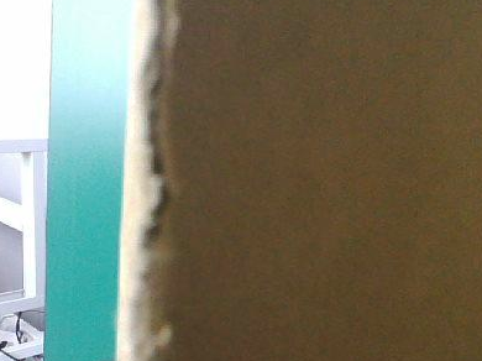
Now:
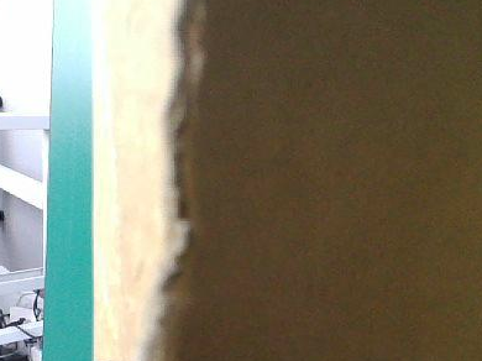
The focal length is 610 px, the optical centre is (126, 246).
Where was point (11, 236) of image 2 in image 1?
out of view
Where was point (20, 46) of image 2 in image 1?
out of view
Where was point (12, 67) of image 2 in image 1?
out of view
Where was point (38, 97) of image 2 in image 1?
[14, 120]
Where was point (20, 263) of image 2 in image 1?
out of view
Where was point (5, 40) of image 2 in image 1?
out of view
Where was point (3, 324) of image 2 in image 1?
out of view
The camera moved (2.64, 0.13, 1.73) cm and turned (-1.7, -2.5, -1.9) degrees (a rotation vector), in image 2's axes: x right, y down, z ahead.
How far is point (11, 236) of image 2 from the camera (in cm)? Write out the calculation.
Same point in image 1: out of view, so can't triangulate
Depth by eye ~ 324.7 cm
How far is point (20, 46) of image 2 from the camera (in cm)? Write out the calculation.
Same point in image 1: out of view, so can't triangulate
Depth by eye ~ 285.5 cm
